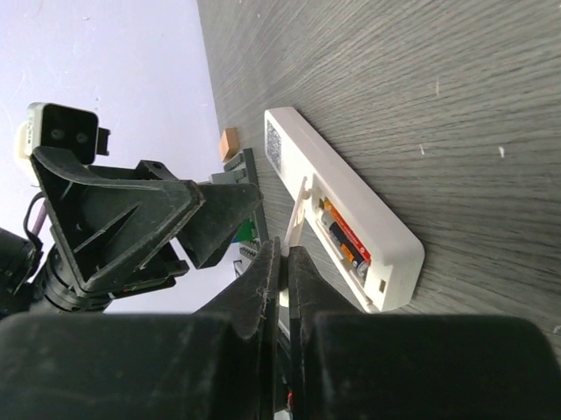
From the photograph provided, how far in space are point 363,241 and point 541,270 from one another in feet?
0.205

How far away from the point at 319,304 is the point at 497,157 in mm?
67

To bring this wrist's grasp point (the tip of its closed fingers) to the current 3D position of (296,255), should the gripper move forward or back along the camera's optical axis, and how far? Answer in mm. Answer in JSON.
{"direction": "back", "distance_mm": 19}

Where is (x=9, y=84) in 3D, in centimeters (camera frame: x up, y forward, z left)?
(18.1, 55.3, 39.0)

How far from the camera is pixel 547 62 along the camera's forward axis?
87 millimetres

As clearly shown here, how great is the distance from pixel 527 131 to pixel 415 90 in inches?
1.84

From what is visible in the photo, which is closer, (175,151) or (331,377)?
(331,377)

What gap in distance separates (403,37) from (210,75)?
1.487 feet

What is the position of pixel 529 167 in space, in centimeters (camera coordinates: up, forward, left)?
(1.1, 9.6, -6.5)

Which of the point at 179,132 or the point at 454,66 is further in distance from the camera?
the point at 179,132

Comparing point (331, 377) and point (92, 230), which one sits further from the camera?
point (92, 230)

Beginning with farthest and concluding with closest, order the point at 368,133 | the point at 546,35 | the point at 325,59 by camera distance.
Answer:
the point at 325,59 > the point at 368,133 > the point at 546,35

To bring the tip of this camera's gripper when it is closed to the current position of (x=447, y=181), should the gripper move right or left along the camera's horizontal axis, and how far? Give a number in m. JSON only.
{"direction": "right", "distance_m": 0.055}

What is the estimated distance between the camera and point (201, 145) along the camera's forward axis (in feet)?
2.094

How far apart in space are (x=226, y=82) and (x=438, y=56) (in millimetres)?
367

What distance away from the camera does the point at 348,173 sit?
0.590 ft

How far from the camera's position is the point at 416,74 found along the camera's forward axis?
0.131 metres

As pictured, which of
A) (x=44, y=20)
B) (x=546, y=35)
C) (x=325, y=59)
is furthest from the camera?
(x=44, y=20)

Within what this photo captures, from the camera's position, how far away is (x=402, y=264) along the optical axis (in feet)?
0.455

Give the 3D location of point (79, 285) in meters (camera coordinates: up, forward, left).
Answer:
(-0.041, 0.204, 0.107)

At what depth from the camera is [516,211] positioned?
10.2 cm

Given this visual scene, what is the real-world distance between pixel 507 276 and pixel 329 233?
86 mm

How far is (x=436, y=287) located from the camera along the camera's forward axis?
14.2 centimetres

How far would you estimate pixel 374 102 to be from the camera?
160mm

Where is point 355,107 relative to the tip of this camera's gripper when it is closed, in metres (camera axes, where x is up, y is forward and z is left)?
(0.066, 0.027, -0.033)

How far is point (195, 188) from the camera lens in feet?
0.632

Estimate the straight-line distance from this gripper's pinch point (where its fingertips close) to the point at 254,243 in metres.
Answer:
0.264
